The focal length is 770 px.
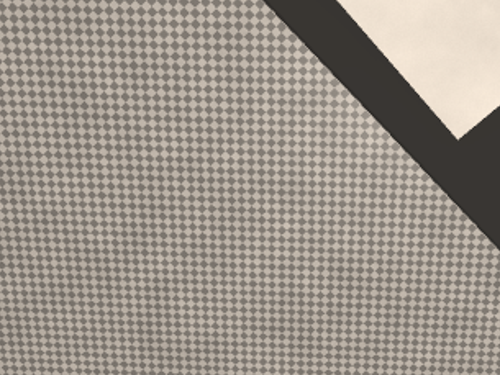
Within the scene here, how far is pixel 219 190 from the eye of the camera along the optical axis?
1310 millimetres

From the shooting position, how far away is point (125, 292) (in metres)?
1.392

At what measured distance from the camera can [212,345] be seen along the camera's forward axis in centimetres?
139.7

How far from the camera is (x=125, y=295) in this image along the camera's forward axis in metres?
1.394

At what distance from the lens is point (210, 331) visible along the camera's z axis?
1390 mm

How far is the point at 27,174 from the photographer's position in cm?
135.5

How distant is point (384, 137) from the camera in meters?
1.239

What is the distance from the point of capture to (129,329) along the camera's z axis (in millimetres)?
1414
